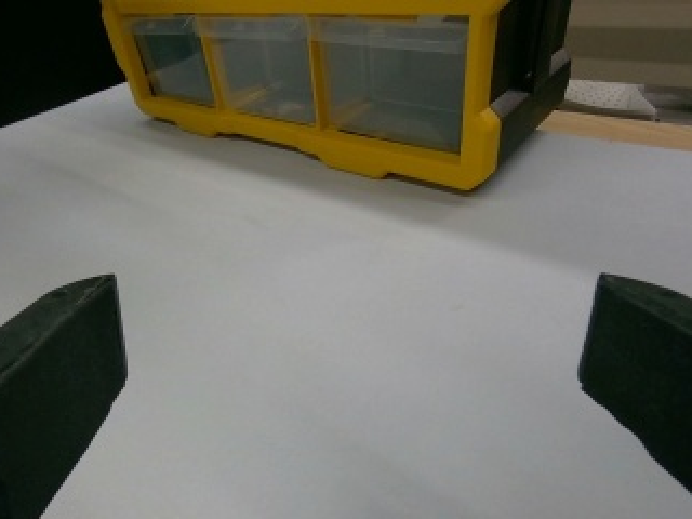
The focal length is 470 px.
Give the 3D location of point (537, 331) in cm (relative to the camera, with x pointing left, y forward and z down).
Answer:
(-8.4, 21.4, 3.2)

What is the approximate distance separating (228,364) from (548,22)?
0.29 m

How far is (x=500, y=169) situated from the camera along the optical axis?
336 mm

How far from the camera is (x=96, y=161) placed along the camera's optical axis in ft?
1.38

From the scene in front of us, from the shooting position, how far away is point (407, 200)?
314 mm

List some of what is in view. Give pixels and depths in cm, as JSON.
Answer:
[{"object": "organizer", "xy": [338, 74], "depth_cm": 33.1}]

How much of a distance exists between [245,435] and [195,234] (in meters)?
0.16

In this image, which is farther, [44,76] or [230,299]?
[44,76]

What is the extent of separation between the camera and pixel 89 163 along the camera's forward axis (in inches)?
16.55

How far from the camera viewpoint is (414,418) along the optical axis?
183 millimetres

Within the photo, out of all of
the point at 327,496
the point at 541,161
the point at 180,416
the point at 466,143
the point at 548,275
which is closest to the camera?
the point at 327,496

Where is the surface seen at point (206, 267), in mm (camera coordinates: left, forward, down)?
(83, 274, 5)

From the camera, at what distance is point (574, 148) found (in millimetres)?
352

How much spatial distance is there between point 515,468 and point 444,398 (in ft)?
0.12

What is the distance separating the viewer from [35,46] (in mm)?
882

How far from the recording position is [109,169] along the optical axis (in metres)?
0.40

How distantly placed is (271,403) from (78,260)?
18.3cm

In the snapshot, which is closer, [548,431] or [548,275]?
[548,431]
